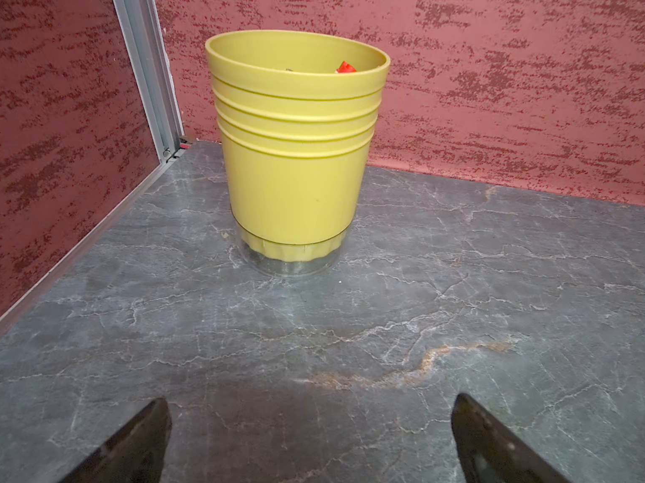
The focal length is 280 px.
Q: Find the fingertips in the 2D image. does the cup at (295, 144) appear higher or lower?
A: The cup at (295, 144) is higher in the 2D image.
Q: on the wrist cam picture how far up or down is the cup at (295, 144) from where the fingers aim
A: Moving 0.065 m up aligns it.
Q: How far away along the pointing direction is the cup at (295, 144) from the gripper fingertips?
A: Approx. 0.109 m.
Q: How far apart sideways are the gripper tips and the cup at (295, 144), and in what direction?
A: That's 0.009 m to the left.
